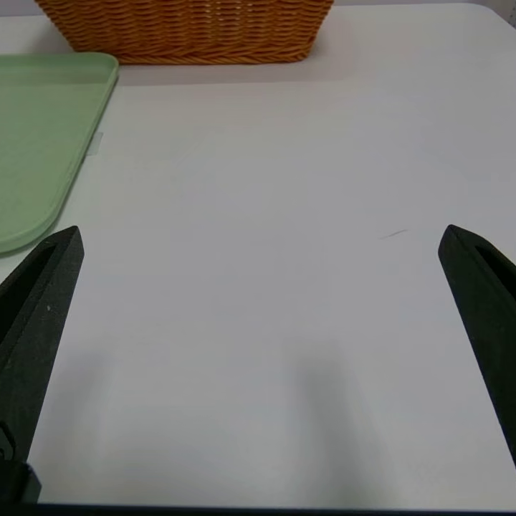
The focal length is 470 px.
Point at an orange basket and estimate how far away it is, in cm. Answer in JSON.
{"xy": [150, 31], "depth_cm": 41.5}
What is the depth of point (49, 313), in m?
0.10
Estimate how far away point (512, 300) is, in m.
0.09
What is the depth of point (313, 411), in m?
0.19
